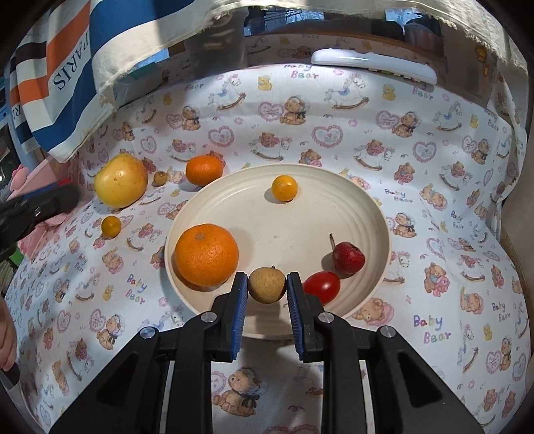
Question: Exceeds 1 cm in width: the small yellow-orange fruit at pixel (284, 188)? Yes or no?
Answer: Yes

Question: Which is at a greater distance from the camera, the bear-print cloth at pixel (434, 187) or the white remote at pixel (374, 65)?
Answer: The bear-print cloth

Question: Which has more distance from the camera: the cherry tomato at pixel (322, 286) or the small yellow fruit at pixel (111, 226)?
Answer: The small yellow fruit

